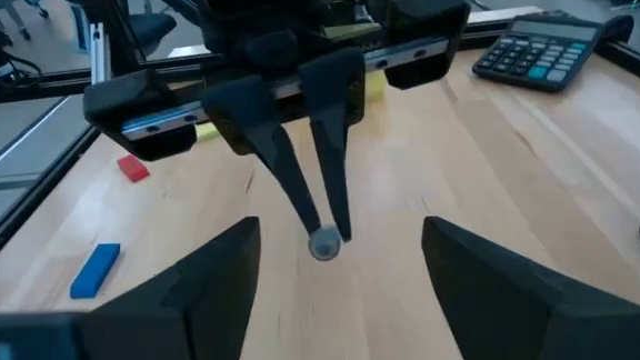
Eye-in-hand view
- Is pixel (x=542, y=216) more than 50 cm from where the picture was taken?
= no
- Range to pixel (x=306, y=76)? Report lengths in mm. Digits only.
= 153
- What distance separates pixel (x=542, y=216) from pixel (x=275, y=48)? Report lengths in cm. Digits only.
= 25.5
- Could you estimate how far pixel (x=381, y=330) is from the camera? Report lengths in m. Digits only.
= 0.231
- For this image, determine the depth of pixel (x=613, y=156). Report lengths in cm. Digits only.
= 33.8
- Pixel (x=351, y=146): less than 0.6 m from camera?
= yes
